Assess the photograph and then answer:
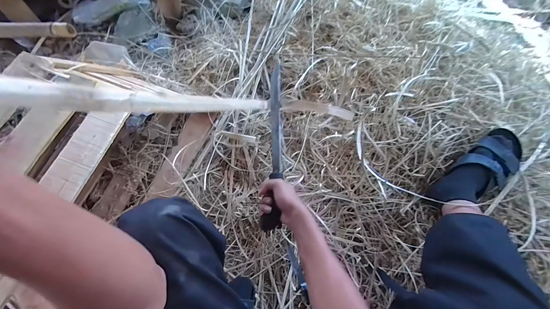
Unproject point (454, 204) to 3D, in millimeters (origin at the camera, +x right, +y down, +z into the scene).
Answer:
(393, 110, 523)

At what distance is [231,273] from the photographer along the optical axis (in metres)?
0.651

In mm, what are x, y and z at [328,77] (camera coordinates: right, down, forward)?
(173, -247, 765)

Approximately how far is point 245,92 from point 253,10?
41.8cm

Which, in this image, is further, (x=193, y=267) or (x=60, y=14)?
(x=60, y=14)

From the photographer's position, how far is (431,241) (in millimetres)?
442

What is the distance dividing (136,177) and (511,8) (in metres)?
1.645

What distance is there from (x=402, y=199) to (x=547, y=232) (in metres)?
0.314

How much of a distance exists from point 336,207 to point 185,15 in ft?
3.306

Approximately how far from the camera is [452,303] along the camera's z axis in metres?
0.294

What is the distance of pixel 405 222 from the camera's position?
63.7 centimetres

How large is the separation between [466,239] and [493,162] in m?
0.294

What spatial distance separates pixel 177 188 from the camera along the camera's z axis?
70.6 centimetres

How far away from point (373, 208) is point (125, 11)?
1200mm

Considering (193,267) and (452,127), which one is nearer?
(193,267)

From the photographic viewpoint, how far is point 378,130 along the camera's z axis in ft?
2.287

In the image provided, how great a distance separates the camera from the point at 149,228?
32.5cm

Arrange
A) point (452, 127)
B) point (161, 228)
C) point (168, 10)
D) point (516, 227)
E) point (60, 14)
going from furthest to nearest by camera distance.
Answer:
point (60, 14) → point (168, 10) → point (452, 127) → point (516, 227) → point (161, 228)

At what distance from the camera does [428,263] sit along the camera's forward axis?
427 millimetres

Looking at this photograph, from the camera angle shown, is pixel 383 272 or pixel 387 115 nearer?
pixel 383 272

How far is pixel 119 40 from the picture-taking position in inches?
37.52

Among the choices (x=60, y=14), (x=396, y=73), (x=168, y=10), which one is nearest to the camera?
(x=396, y=73)

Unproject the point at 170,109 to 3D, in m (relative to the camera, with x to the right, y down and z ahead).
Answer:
(-0.116, -0.050, 0.264)
